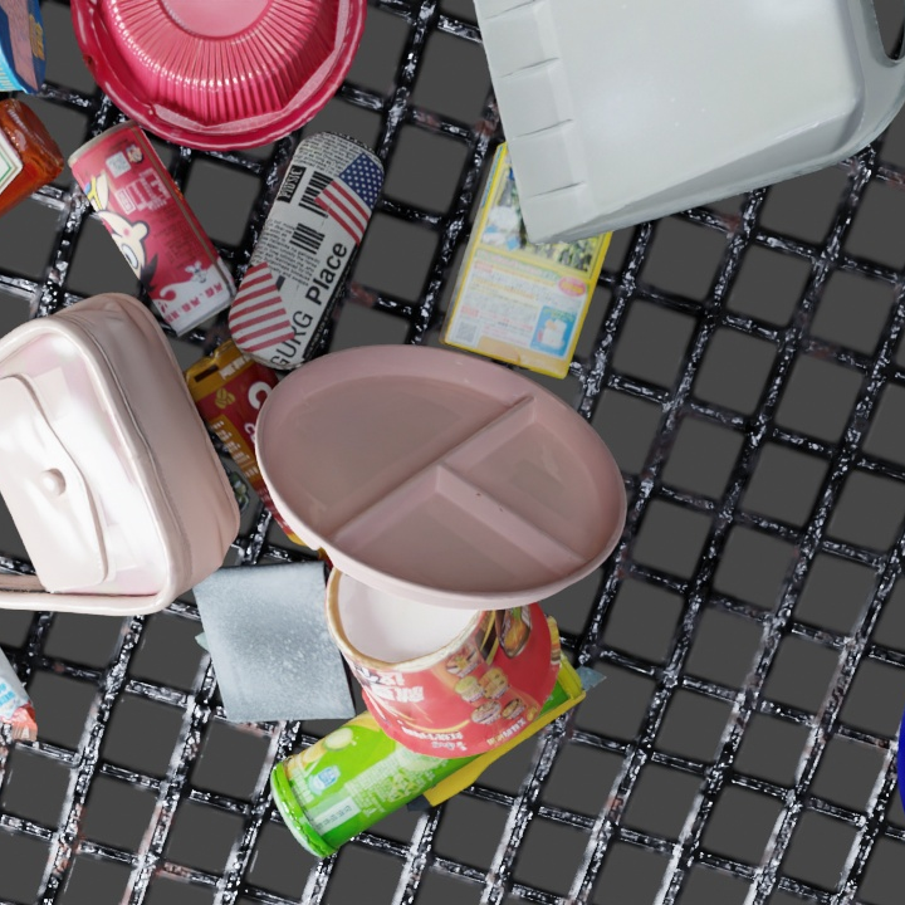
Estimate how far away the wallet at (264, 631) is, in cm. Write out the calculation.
Opposite edges: (193, 589), (354, 714)
True span across the view ≈ 14.0 cm
Span in pixels = √((354 − 193)² + (714 − 589)²) = 204 px
Focal length ≈ 1150 px
Distance from the camera = focal length × true span ÷ span in pixels = 1150 × 14.0 ÷ 204 = 78.9 cm
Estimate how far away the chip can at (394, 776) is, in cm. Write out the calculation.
Opposite edges: (283, 818), (595, 672)
True span across the view ≈ 23.7 cm
Span in pixels = √((595 − 283)² + (818 − 672)²) = 344 px
Distance from the camera = focal length × true span ÷ span in pixels = 1150 × 23.7 ÷ 344 = 79.2 cm
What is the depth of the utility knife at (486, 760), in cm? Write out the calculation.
Opposite edges: (438, 805), (585, 667)
True span across the view ≈ 14.4 cm
Span in pixels = √((585 − 438)² + (805 − 667)²) = 202 px
Distance from the camera = focal length × true span ÷ span in pixels = 1150 × 14.4 ÷ 202 = 82.0 cm
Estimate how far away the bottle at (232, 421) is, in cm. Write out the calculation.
Opposite edges: (185, 376), (303, 543)
True span across the view ≈ 13.7 cm
Span in pixels = √((303 − 185)² + (543 − 376)²) = 204 px
Distance from the camera = focal length × true span ÷ span in pixels = 1150 × 13.7 ÷ 204 = 77.2 cm
